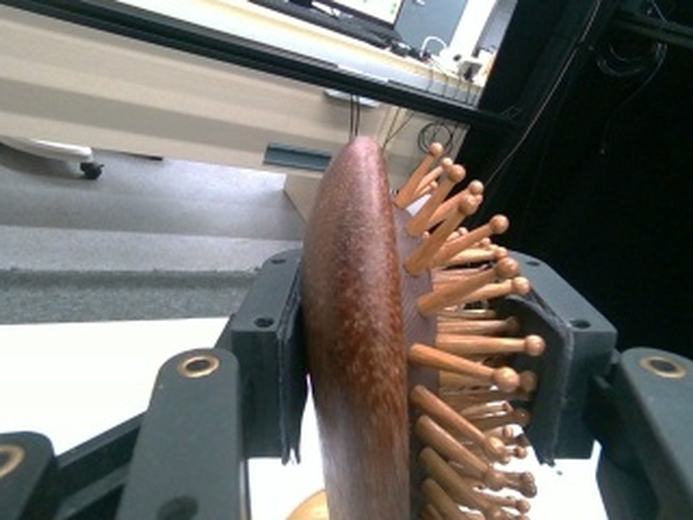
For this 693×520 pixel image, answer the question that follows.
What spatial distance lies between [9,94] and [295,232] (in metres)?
0.986

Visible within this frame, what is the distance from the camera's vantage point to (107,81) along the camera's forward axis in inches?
43.59

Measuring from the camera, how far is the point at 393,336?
7.3 cm

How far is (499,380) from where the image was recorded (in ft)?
0.271

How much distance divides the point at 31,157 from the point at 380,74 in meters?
1.241

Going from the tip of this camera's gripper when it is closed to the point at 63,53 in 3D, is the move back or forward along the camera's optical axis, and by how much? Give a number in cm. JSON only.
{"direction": "forward", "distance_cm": 92.6}

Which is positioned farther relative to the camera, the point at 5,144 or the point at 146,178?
the point at 146,178

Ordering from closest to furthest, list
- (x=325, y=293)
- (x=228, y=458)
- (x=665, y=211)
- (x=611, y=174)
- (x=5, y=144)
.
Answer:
(x=228, y=458) < (x=325, y=293) < (x=665, y=211) < (x=611, y=174) < (x=5, y=144)

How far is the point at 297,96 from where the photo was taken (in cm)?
129.9

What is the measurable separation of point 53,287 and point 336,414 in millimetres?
1339

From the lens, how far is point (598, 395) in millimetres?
78

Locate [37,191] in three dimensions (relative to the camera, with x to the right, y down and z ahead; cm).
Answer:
(-97.1, -21.5, 148.6)

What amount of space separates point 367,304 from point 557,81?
4.229ft

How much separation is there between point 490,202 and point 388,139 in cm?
39.4

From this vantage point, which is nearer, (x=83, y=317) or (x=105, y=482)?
(x=105, y=482)

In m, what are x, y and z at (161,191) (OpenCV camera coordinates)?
(-0.681, -0.251, 1.737)

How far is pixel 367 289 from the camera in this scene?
0.245 ft

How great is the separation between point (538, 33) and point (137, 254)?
4.091 feet

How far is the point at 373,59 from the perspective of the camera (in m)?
1.303

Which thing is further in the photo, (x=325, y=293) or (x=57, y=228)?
(x=57, y=228)

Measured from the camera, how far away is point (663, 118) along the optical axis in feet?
3.682

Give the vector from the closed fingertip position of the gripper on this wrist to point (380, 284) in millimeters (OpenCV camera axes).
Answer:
(-6, -3, -38)

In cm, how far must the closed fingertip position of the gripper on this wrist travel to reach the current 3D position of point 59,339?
30.4

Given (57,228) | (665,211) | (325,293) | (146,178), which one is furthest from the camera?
(146,178)

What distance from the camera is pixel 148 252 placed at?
1426mm

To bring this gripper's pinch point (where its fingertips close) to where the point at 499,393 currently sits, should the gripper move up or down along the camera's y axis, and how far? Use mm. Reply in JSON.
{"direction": "down", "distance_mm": 18}

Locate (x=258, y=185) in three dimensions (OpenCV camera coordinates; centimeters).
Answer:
(-38.1, -32.5, 205.6)
